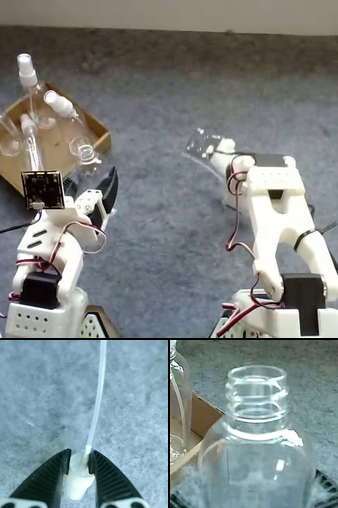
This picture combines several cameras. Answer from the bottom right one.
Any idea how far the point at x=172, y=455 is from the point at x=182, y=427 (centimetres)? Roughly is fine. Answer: 3 cm
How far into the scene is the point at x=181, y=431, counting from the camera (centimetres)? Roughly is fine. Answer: 22 cm
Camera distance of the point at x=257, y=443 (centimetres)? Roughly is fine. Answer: 11 cm
